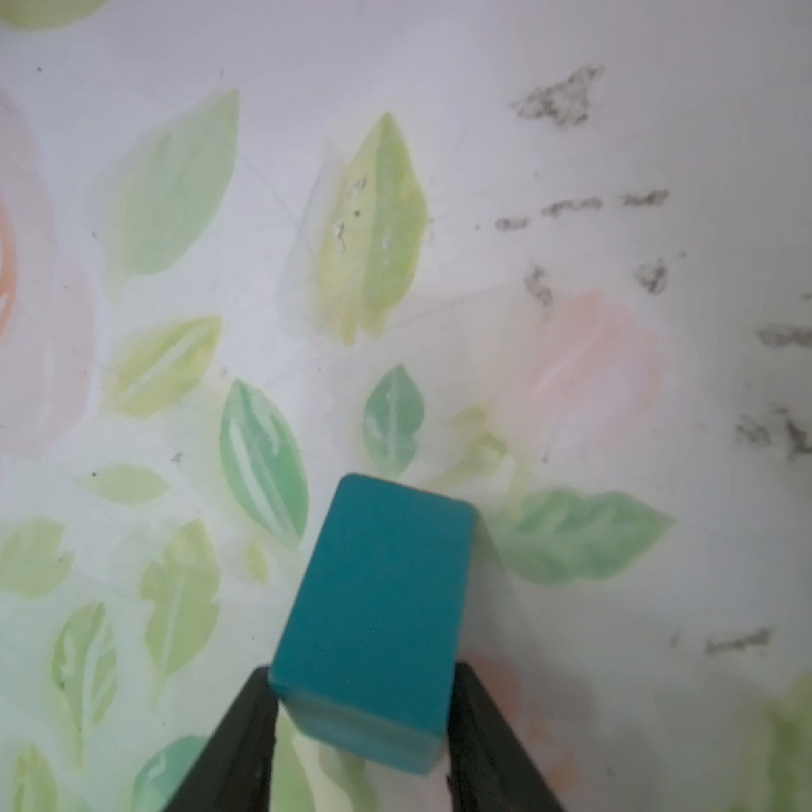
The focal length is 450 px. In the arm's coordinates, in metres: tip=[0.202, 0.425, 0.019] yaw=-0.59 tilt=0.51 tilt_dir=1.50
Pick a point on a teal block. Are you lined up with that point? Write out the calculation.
Teal block: at (383, 596)
Where the gripper would land: (363, 684)
Offset right in the image ≈ 0.006 m
Offset up in the image ≈ 0.021 m
Image right, in the arm's axes = (cos(yaw), sin(yaw)) = (cos(-0.59), sin(-0.59)) = (0.831, -0.556)
Image up, in the arm's axes = (-sin(yaw), cos(yaw)) = (0.556, 0.831)
Move = offset right × image right + offset up × image up = 0.006 × (0.831, -0.556) + 0.021 × (0.556, 0.831) = (0.017, 0.014) m
Goal = tip + move = (0.202, 0.425) + (0.017, 0.014) = (0.219, 0.439) m
Length of the move = √(0.017² + 0.014²) = 0.022 m
Lined up (within 0.02 m)? 0.022 ≥ 0.02, so no
